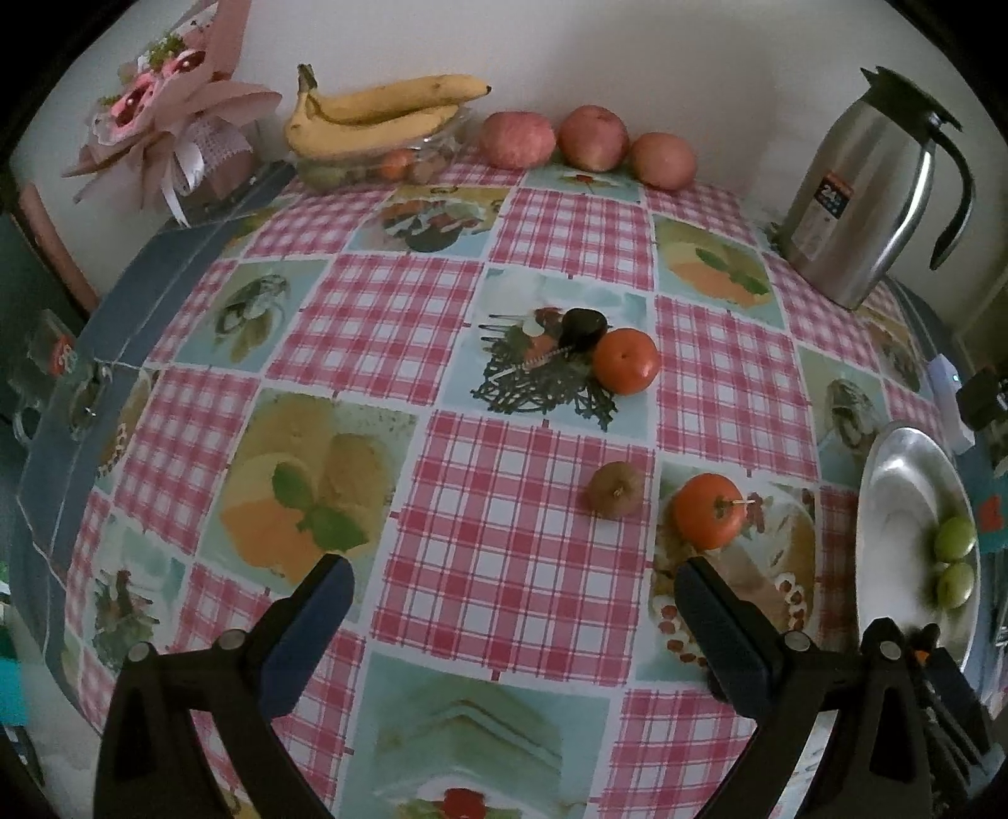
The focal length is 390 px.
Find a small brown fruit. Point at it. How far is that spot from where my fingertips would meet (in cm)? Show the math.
Where the fingertips would meet: at (509, 544), depth ≈ 13.1 cm
Small brown fruit: at (617, 484), depth ≈ 16.8 cm
Ahead = object depth - fingertip depth = 16.8 - 13.1 = 3.7 cm
Right of the fingertips ≈ 4.8 cm
Down from the fingertips ≈ -1.6 cm
Straight-line distance = √(ahead² + right² + down²) = √(3.7² + 4.8² + (-1.6)²) = 6.3 cm
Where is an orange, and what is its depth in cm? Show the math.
Position in the image: (624, 360)
Opposite edges: (598, 342), (653, 379)
Span in pixels = √((653 - 598)² + (379 - 342)²) = 66 px
Real span ≈ 3.5 cm
Depth = focal length · real span / span in pixels = 390 · 3.5 / 66 = 20.7 cm
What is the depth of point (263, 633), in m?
0.064
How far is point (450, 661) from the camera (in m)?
0.154
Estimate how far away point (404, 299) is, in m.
0.244
